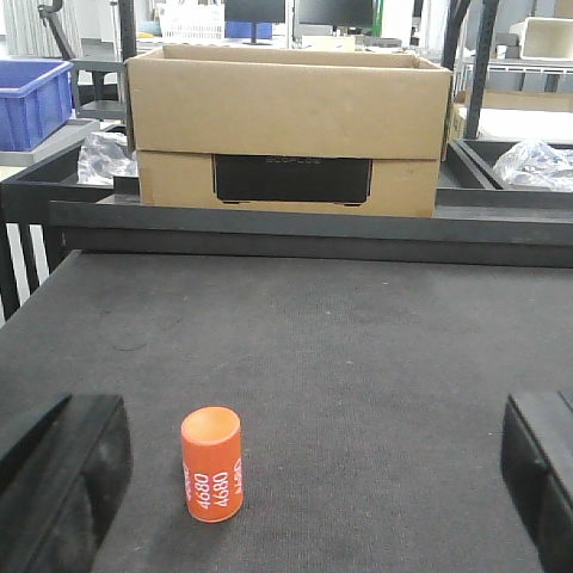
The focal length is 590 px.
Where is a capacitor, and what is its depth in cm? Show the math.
Position in the image: (211, 464)
Edge pixels: (209, 406), (216, 521)
Apparent size = √((216 − 209)² + (521 − 406)²) = 115 px
Physical size ≈ 8.6 cm
Distance = focal length × physical size / apparent size = 590 × 8.6 / 115 = 44.1 cm
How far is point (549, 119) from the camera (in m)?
2.156
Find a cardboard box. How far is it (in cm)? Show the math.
Position in the image: (287, 118)
Edge pixels: (132, 122), (446, 137)
Apparent size = √((446 − 132)² + (137 − 122)²) = 314 px
Physical size ≈ 45.2 cm
Distance = focal length × physical size / apparent size = 590 × 45.2 / 314 = 84.9 cm
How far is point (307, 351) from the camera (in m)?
0.683
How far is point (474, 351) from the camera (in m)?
0.701
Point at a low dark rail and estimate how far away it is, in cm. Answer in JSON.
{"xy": [362, 233], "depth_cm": 89.2}
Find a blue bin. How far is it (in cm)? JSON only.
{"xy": [2, 103], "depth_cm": 134.0}
